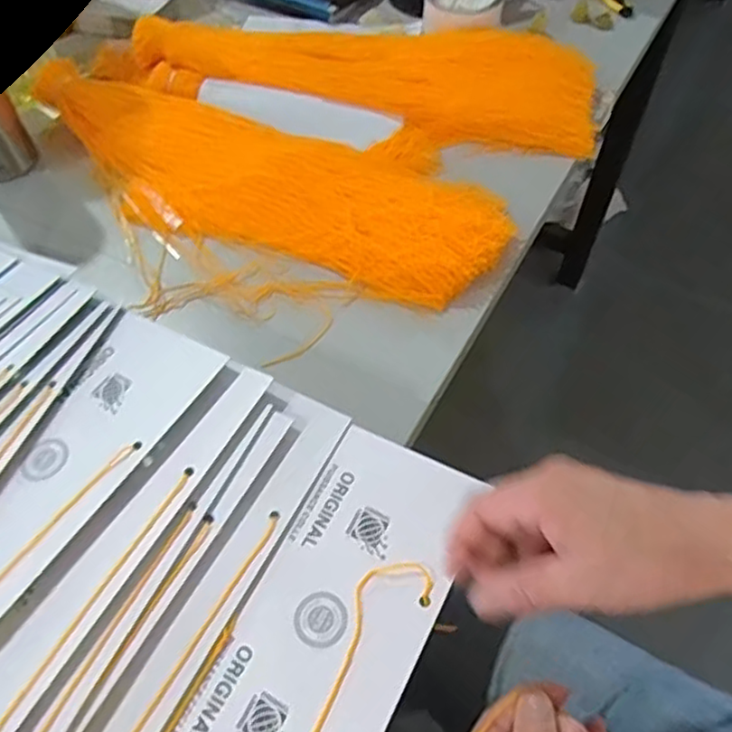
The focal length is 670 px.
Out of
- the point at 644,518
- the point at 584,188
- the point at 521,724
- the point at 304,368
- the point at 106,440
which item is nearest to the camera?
the point at 644,518

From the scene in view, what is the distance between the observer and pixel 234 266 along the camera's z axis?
22.55 inches

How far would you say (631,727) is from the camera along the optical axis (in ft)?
1.48

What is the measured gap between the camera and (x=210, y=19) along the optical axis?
0.79 m

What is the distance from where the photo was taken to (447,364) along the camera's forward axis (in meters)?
0.52

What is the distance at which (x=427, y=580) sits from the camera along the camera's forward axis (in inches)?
14.32

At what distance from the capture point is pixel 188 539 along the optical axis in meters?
0.37

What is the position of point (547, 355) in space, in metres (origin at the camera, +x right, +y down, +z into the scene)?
(0.471, -0.027, 1.731)

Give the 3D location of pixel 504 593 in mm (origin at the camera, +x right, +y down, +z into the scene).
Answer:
(69, 113, 331)

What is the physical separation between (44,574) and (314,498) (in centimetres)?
15.1

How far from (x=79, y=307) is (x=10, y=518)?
15.1 cm

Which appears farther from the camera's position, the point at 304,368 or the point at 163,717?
the point at 304,368

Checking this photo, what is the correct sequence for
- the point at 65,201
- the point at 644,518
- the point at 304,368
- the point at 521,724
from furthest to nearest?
the point at 65,201 → the point at 304,368 → the point at 521,724 → the point at 644,518

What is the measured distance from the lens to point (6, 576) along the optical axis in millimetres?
354

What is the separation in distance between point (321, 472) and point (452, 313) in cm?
20.3

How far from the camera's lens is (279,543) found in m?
0.38

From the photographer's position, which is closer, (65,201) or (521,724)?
(521,724)

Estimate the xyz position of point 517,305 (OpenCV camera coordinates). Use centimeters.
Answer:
(38.9, -15.7, 171.2)

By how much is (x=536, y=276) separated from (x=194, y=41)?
1166mm

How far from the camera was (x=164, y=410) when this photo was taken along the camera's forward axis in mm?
404

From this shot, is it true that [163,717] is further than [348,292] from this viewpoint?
No

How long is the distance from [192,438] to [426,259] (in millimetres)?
247

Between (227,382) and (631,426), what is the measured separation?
1490mm
